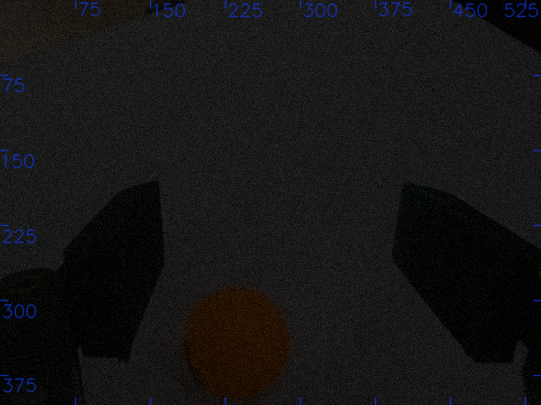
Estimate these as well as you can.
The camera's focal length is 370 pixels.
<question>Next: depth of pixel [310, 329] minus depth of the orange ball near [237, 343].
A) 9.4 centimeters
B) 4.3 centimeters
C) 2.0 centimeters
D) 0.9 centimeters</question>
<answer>B)</answer>
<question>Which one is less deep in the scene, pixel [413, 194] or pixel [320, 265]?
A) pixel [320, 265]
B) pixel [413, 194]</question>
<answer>B)</answer>
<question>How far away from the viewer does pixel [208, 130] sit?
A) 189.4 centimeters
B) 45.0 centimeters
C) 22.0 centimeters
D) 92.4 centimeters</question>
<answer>C)</answer>
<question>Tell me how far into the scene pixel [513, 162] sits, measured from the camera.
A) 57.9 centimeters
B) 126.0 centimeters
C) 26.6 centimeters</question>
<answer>C)</answer>
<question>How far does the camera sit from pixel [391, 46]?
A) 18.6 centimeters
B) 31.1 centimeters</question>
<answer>B)</answer>
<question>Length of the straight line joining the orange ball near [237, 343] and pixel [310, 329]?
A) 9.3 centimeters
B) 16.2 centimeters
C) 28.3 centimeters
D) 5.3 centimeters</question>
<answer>D)</answer>
